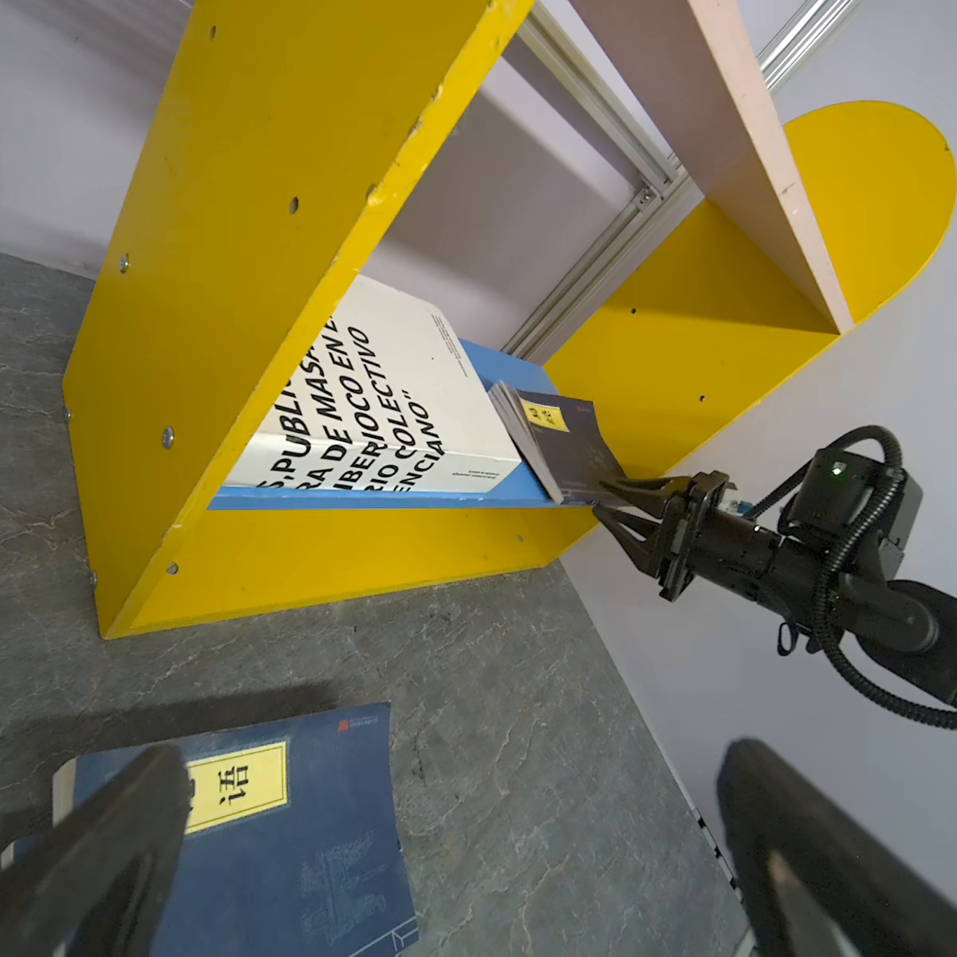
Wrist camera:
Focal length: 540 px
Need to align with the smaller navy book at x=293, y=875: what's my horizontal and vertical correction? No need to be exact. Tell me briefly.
0.08 metres to the left and 0.24 metres down, roughly.
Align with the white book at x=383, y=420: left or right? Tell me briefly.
Left, that's it.
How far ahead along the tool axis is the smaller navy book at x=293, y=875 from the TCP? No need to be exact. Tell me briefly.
0.11 metres along the approach axis.
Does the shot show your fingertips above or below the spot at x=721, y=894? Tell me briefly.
In the shot, the fingertips are above the spot at x=721, y=894.
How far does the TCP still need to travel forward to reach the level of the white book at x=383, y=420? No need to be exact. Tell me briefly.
Around 0.23 metres forward.
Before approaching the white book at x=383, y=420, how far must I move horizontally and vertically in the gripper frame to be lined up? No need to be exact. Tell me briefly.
You'd move 0.03 metres to the left and 0.03 metres down.
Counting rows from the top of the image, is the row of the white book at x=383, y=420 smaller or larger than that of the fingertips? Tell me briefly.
The row number is smaller for the white book at x=383, y=420.
